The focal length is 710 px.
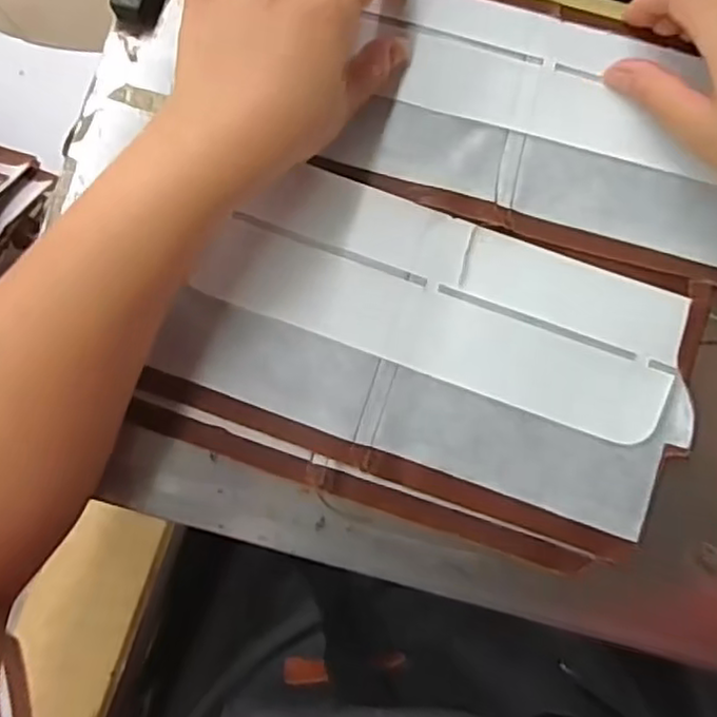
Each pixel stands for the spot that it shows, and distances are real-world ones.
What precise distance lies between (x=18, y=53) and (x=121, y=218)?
0.925 ft

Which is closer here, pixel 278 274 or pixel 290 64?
pixel 290 64

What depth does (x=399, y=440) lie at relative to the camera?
0.31 metres

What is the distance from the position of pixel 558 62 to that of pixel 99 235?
22.6 centimetres

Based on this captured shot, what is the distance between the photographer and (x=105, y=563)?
0.42 m

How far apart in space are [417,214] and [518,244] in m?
0.05

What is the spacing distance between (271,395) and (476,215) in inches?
4.70

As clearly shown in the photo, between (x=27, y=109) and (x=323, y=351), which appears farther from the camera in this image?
(x=27, y=109)

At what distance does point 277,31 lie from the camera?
25.3 centimetres

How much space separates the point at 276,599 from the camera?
0.48m

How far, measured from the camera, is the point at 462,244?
12.32 inches

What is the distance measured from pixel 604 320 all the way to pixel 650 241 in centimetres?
4.2

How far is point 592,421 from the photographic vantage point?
0.32 m

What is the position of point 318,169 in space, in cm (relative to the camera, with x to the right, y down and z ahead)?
(-1.8, -8.7, 30.6)

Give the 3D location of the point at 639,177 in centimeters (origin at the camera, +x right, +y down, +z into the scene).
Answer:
(12.7, -8.5, 32.4)

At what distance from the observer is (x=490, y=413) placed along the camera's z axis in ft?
1.02

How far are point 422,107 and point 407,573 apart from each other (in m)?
0.20

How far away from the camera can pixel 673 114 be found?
295 millimetres

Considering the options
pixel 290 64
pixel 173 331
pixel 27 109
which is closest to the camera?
pixel 290 64

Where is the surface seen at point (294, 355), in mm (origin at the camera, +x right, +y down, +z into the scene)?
(-28, -4, 306)

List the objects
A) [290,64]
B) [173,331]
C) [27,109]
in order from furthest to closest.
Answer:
[27,109] → [173,331] → [290,64]

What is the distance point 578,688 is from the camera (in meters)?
0.45
